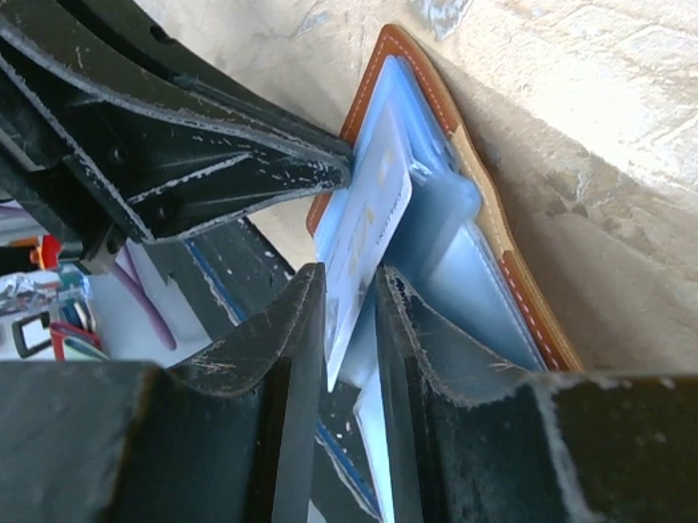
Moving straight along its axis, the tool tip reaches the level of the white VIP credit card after 1.9 centimetres.
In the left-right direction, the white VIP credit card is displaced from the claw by 0.7 centimetres to the right.
